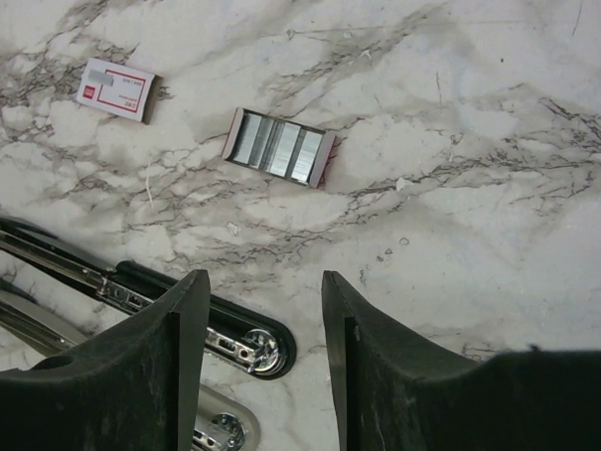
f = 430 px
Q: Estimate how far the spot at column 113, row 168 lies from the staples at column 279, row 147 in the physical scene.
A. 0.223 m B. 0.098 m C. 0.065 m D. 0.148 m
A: D
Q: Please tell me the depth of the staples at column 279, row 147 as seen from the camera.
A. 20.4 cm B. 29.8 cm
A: B
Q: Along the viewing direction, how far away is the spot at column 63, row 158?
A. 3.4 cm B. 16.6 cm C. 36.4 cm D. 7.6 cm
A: C
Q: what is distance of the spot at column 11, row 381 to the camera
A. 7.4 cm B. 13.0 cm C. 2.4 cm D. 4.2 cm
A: D
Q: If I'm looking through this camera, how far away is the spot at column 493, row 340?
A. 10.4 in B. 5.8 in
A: A
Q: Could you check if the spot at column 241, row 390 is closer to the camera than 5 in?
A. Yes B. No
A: B
